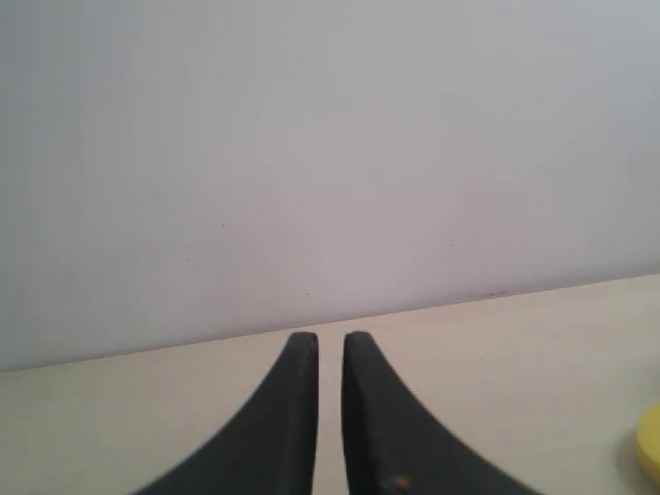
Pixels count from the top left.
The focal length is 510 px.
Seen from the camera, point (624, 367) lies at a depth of 49cm.
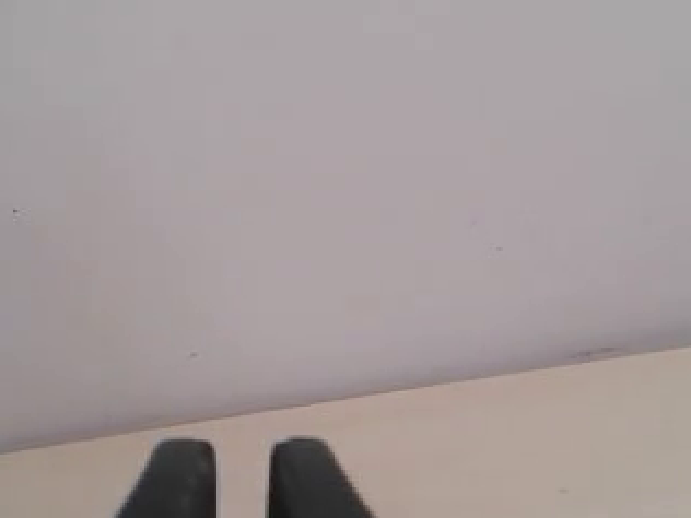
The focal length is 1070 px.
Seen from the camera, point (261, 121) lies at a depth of 66cm.
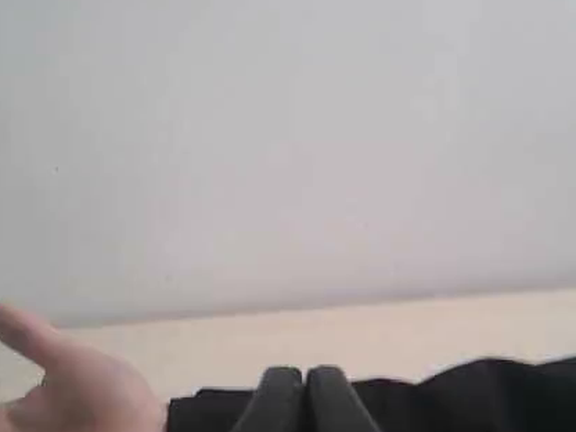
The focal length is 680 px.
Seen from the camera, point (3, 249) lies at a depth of 69cm.
